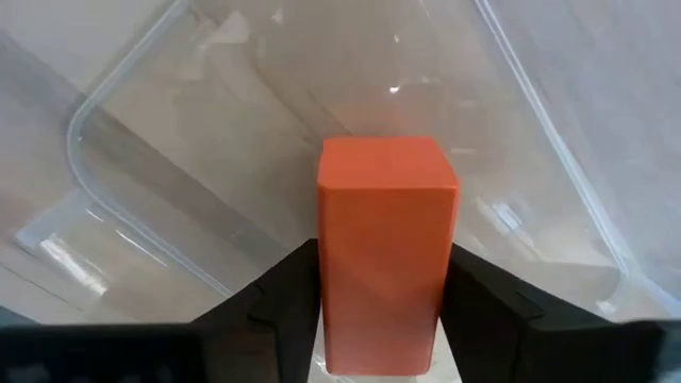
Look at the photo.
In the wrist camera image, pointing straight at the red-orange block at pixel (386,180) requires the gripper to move up.
